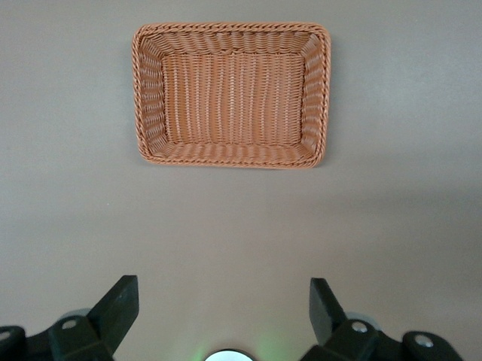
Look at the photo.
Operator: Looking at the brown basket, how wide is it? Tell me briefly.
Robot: To fit around the brown basket, the fingers should spread 0.244 meters.
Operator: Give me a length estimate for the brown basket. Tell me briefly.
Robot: Measured end to end, the brown basket is approximately 0.344 meters.
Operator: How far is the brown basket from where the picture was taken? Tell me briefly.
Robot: The depth of the brown basket is 0.568 meters.
